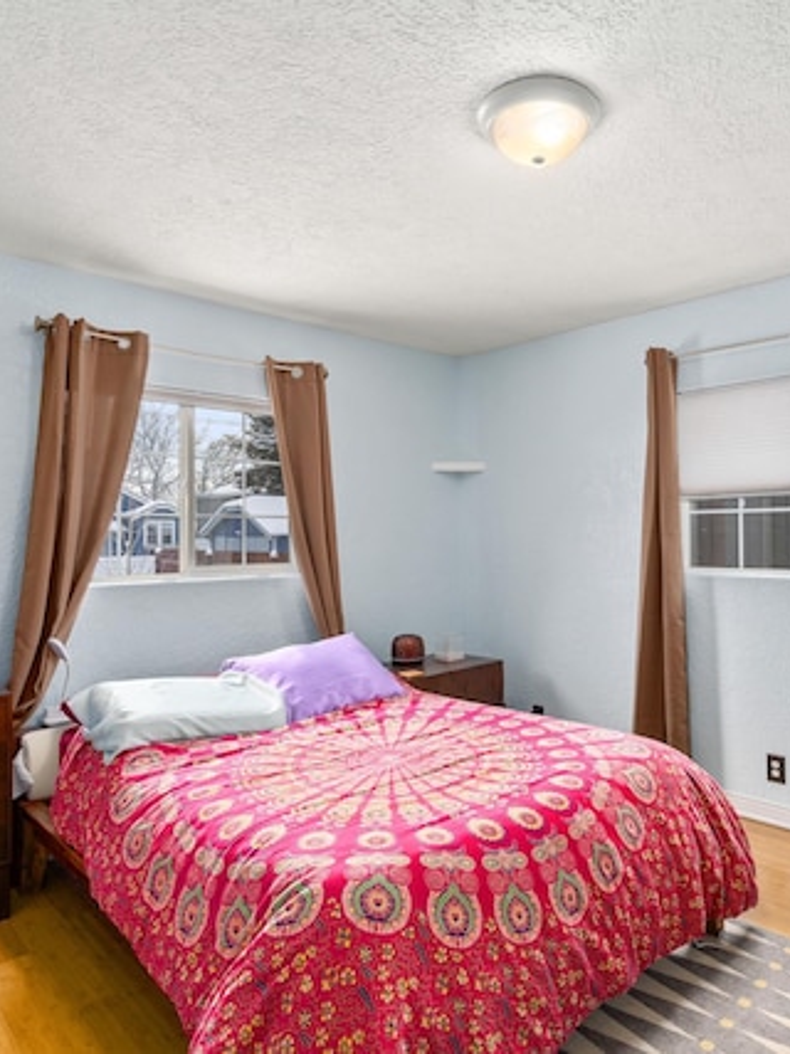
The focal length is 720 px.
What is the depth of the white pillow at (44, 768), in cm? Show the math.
Opposite edges: (49, 726), (26, 801)
Physical size ≈ 30.0 cm
Size in the image = √((49 - 26)² + (801 - 726)²) = 78 px
Depth = focal length · physical size / size in the image = 720 · 30.0 / 78 = 276.9 cm
